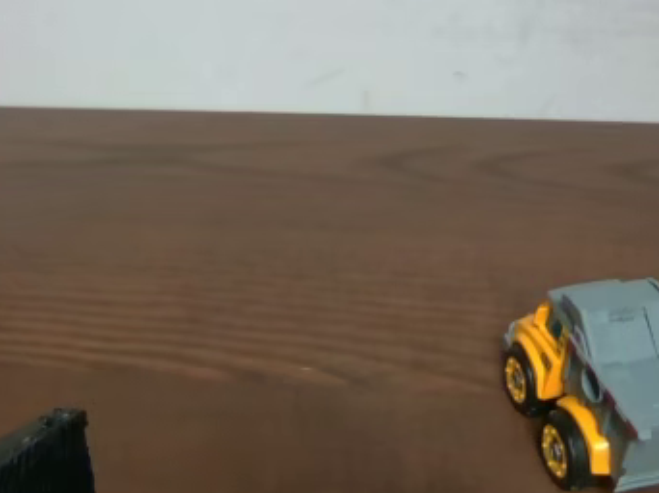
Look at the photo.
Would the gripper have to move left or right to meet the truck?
right
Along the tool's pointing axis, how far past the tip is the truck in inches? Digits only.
4.9
